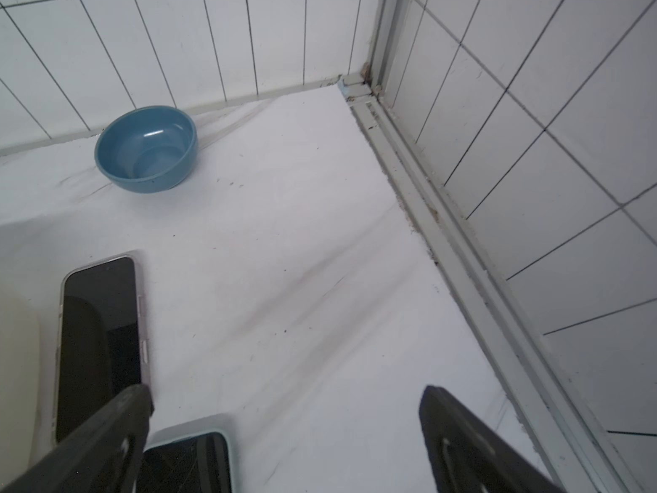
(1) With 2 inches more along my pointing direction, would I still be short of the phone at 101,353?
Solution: yes
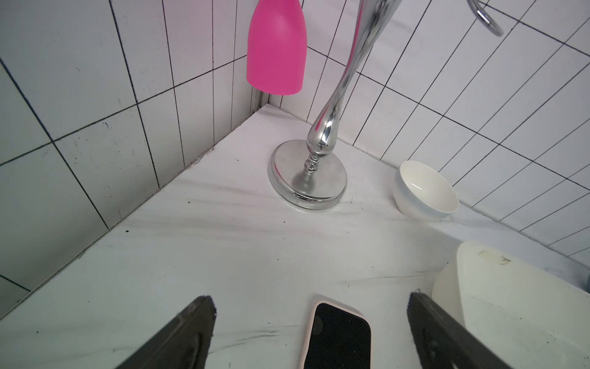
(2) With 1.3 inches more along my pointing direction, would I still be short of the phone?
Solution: yes
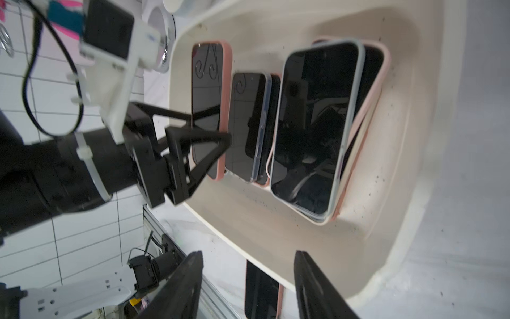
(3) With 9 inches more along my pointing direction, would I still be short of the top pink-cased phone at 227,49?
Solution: no
